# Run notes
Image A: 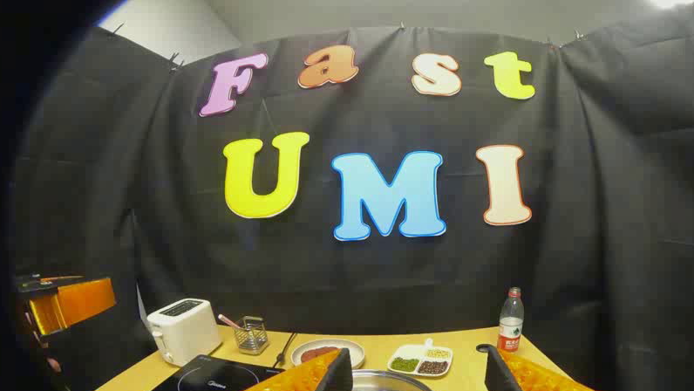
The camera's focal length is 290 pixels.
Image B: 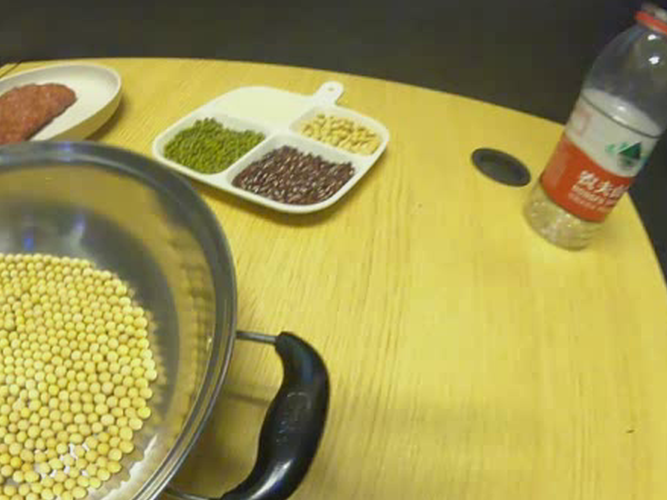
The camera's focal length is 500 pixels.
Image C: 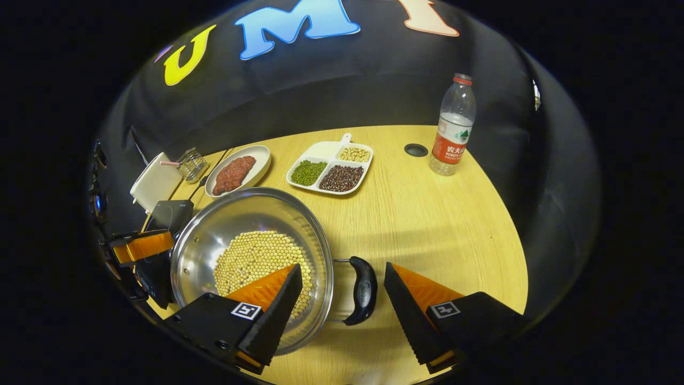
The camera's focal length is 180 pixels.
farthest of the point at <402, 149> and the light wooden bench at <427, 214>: point at <402, 149>
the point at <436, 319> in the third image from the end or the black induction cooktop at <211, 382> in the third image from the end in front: black induction cooktop at <211, 382> in the third image from the end
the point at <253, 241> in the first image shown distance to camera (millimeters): 906
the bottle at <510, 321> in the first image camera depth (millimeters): 508
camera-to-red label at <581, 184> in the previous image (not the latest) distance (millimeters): 302
